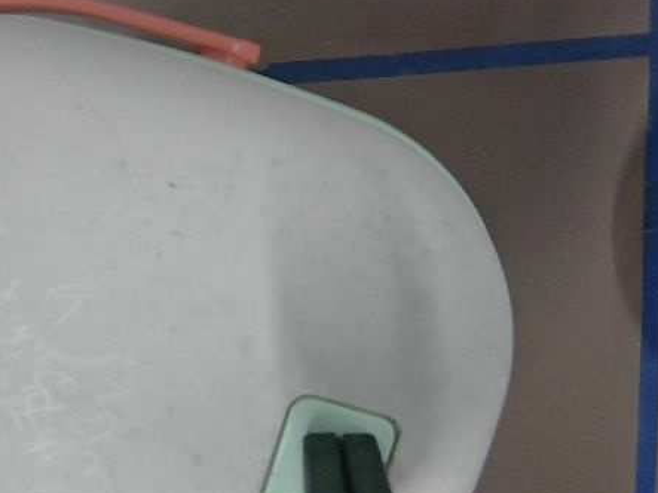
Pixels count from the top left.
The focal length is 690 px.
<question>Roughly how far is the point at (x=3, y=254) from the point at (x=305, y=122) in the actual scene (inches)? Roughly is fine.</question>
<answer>3in.</answer>
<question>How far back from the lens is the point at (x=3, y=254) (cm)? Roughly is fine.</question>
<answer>15cm.</answer>
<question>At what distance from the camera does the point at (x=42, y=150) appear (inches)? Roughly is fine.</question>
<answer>6in.</answer>
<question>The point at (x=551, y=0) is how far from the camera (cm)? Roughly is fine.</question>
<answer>30cm.</answer>
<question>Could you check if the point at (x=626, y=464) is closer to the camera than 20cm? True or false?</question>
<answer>False.</answer>
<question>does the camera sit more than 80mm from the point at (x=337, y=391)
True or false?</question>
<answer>True.</answer>
